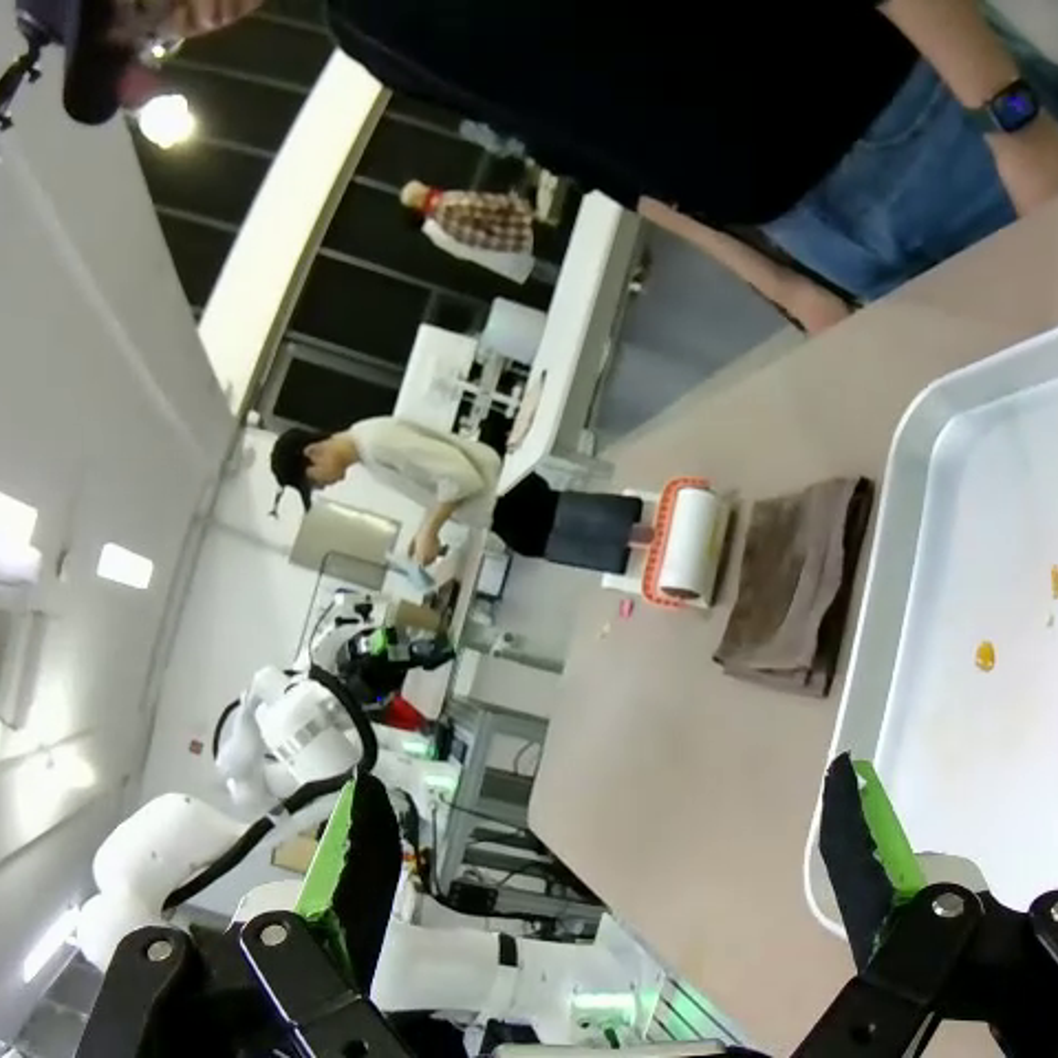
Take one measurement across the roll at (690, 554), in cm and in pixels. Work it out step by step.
Real size ≈ 10.9 cm
Endpoints: (682, 597), (703, 489)
Size in pixels = √((703 − 682)² + (597 − 489)²) = 110 px
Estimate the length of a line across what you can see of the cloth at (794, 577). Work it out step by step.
Real size ≈ 16.6 cm
Endpoints: (770, 684), (815, 486)
Size in pixels = √((815 − 770)² + (684 − 486)²) = 203 px
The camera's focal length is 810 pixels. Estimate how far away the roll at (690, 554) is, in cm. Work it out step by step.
Distance from the camera = focal length × real size ÷ size in pixels = 810 × 10.9 ÷ 110 = 80.3 cm
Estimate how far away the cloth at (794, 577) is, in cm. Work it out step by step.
Distance from the camera = focal length × real size ÷ size in pixels = 810 × 16.6 ÷ 203 = 66.2 cm
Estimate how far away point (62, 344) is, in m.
2.58
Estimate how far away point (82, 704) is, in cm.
358.5
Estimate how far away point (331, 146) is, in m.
5.29
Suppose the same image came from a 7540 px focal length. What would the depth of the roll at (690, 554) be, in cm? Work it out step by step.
Distance from the camera = focal length × real size ÷ size in pixels = 7540 × 10.9 ÷ 110 = 747.1 cm
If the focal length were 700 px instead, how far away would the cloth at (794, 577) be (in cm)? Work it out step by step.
Distance from the camera = focal length × real size ÷ size in pixels = 700 × 16.6 ÷ 203 = 57.2 cm
